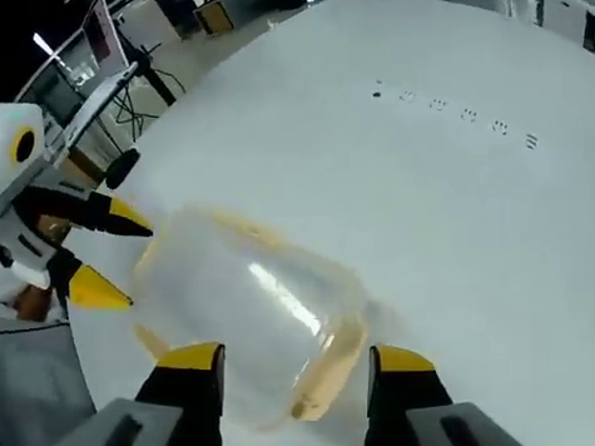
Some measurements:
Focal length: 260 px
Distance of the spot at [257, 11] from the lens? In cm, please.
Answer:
329.2 centimetres
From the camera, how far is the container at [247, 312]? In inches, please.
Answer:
8.9 inches
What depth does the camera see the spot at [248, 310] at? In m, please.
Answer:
0.227 metres
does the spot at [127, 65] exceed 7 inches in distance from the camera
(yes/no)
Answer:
Yes
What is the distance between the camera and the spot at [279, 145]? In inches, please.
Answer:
12.8 inches
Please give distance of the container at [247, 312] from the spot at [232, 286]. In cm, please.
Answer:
3.3 centimetres
